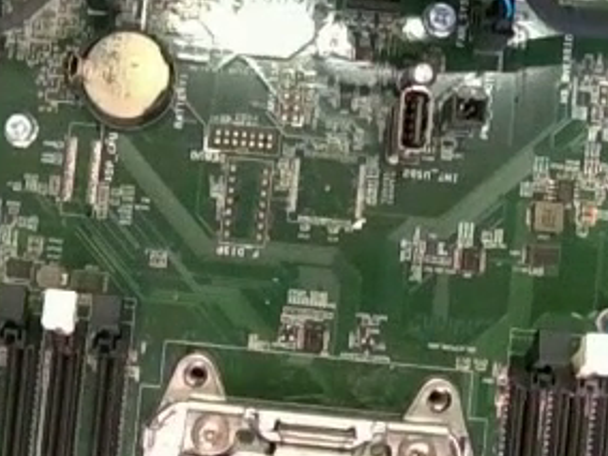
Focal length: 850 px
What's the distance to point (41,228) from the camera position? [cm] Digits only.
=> 19.5
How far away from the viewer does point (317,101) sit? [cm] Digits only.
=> 20.2
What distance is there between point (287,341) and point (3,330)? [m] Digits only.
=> 0.064
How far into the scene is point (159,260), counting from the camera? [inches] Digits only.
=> 7.7
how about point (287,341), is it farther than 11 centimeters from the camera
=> yes
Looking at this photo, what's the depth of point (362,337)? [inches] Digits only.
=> 7.8
